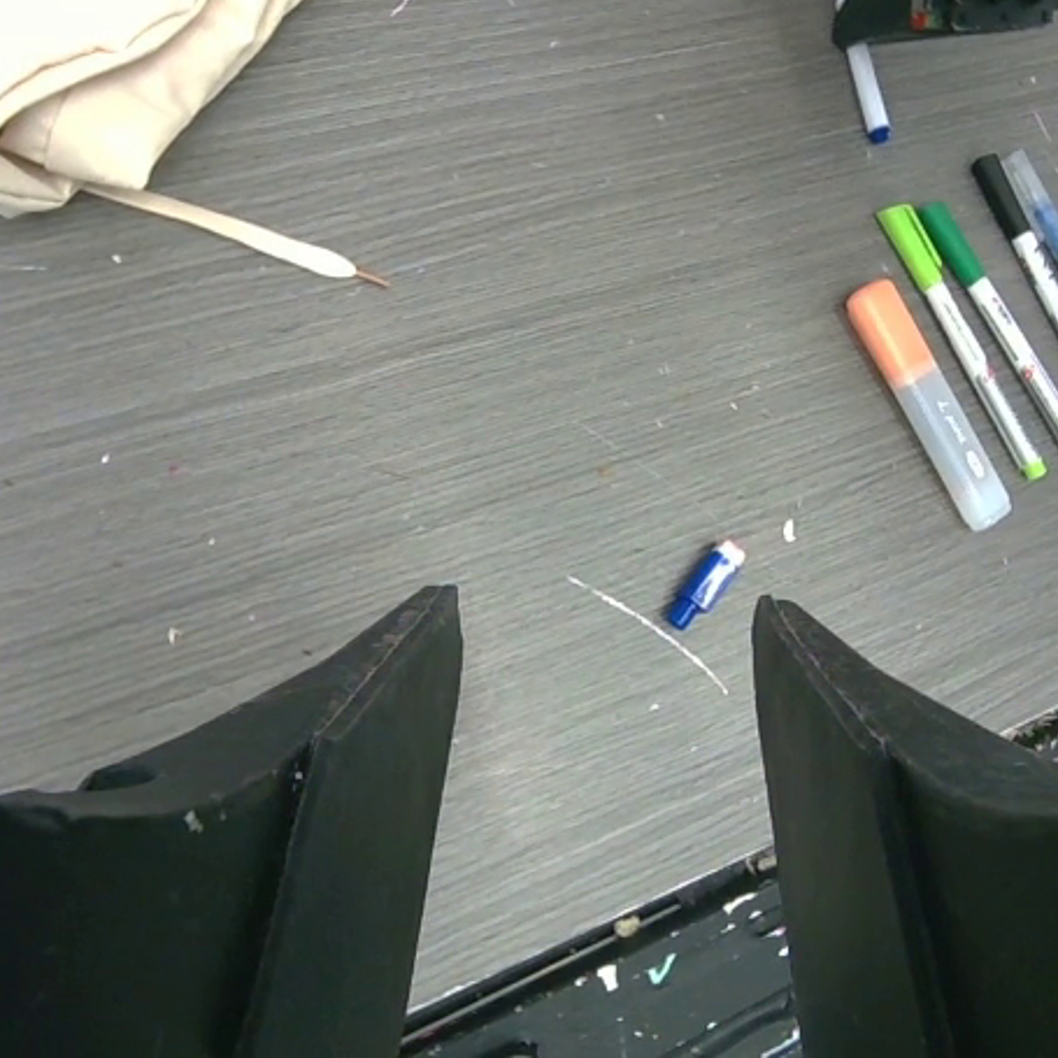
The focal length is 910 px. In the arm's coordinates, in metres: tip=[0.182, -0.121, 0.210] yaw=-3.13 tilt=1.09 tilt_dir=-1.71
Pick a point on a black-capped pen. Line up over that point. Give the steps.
Black-capped pen: pixel (1054, 291)
Going straight down, the gripper lands at: (455, 642)
Gap right in the picture ≈ 0.274 m
Gap up in the picture ≈ 0.169 m
Picture right, in the arm's axes = (cos(yaw), sin(yaw)) = (cos(-3.13), sin(-3.13)) = (-1.000, -0.012)
Picture up, in the arm's axes = (-sin(yaw), cos(yaw)) = (0.012, -1.000)
Move = gap right × picture right + gap up × picture up = 0.274 × (-1.000, -0.012) + 0.169 × (0.012, -1.000) = (-0.272, -0.172) m
Goal = tip + move = (0.182, -0.121) + (-0.272, -0.172) = (-0.090, -0.293) m
Length of the move = √((-0.272)² + (-0.172)²) = 0.322 m
Lined up already (within 0.02 m)? 0.322 ≥ 0.02, so no
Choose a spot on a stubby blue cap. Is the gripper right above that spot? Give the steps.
Stubby blue cap: pixel (698, 587)
Going straight down, the gripper lands at: (455, 642)
Gap right in the picture ≈ 0.091 m
Gap up in the picture ≈ 0.023 m
Picture right, in the arm's axes = (cos(yaw), sin(yaw)) = (cos(-3.13), sin(-3.13)) = (-1.000, -0.012)
Picture up, in the arm's axes = (-sin(yaw), cos(yaw)) = (0.012, -1.000)
Move = gap right × picture right + gap up × picture up = 0.091 × (-1.000, -0.012) + 0.023 × (0.012, -1.000) = (-0.091, -0.024) m
Goal = tip + move = (0.182, -0.121) + (-0.091, -0.024) = (0.091, -0.145) m
Length of the move = √((-0.091)² + (-0.024)²) = 0.094 m
Lined up (within 0.02 m)? 0.094 ≥ 0.02, so no
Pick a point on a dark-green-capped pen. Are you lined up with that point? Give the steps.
Dark-green-capped pen: pixel (1008, 336)
Going straight down, the gripper lands at: (455, 642)
Gap right in the picture ≈ 0.246 m
Gap up in the picture ≈ 0.144 m
Picture right, in the arm's axes = (cos(yaw), sin(yaw)) = (cos(-3.13), sin(-3.13)) = (-1.000, -0.012)
Picture up, in the arm's axes = (-sin(yaw), cos(yaw)) = (0.012, -1.000)
Move = gap right × picture right + gap up × picture up = 0.246 × (-1.000, -0.012) + 0.144 × (0.012, -1.000) = (-0.244, -0.147) m
Goal = tip + move = (0.182, -0.121) + (-0.244, -0.147) = (-0.062, -0.268) m
Length of the move = √((-0.244)² + (-0.147)²) = 0.285 m
Lined up (within 0.02 m)? 0.285 ≥ 0.02, so no
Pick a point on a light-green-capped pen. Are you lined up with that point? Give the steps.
Light-green-capped pen: pixel (961, 345)
Going straight down, the gripper lands at: (455, 642)
Gap right in the picture ≈ 0.221 m
Gap up in the picture ≈ 0.136 m
Picture right, in the arm's axes = (cos(yaw), sin(yaw)) = (cos(-3.13), sin(-3.13)) = (-1.000, -0.012)
Picture up, in the arm's axes = (-sin(yaw), cos(yaw)) = (0.012, -1.000)
Move = gap right × picture right + gap up × picture up = 0.221 × (-1.000, -0.012) + 0.136 × (0.012, -1.000) = (-0.219, -0.139) m
Goal = tip + move = (0.182, -0.121) + (-0.219, -0.139) = (-0.037, -0.260) m
Length of the move = √((-0.219)² + (-0.139)²) = 0.259 m
Lined up (within 0.02 m)? 0.259 ≥ 0.02, so no
